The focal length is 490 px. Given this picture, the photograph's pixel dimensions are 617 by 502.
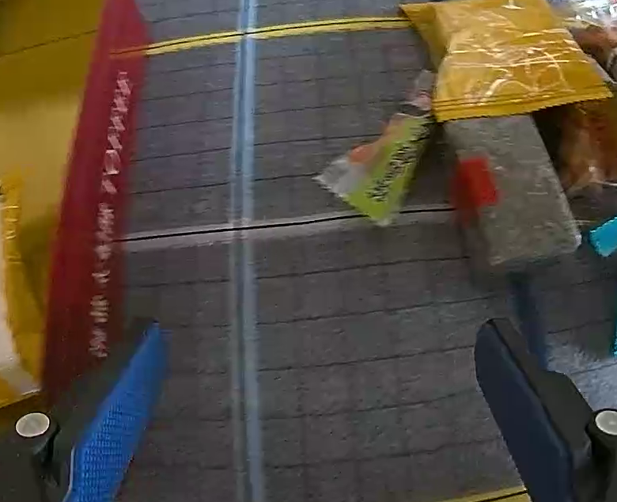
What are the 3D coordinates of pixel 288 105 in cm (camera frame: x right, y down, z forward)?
(-0.9, -6.3, 20.7)

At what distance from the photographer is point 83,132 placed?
0.15 meters

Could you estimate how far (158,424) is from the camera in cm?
15.8

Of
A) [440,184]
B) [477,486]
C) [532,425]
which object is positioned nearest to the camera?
[532,425]

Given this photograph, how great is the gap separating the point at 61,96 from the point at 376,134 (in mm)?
161

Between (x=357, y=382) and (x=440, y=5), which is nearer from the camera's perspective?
(x=357, y=382)

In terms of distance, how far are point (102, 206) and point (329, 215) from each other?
0.279 feet

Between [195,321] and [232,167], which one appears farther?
[232,167]

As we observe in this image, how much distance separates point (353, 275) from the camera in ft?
0.57

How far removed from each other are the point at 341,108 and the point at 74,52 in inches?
6.03

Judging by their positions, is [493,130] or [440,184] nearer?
[493,130]

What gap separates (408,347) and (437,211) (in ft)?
0.18

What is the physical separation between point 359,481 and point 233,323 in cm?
7.0

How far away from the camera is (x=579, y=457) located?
6.6cm

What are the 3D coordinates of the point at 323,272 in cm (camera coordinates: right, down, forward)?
(0.6, 0.8, 17.6)

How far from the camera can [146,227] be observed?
0.616ft

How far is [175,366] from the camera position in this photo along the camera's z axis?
16.6cm

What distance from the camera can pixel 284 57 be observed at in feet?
0.72

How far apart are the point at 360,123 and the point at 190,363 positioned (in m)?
0.12

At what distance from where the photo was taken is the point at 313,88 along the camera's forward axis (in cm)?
21.0

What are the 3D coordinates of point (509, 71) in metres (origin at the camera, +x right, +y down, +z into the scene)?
(0.080, -0.070, 0.172)

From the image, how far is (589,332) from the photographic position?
15.9cm

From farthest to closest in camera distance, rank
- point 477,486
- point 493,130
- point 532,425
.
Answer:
point 493,130 → point 477,486 → point 532,425
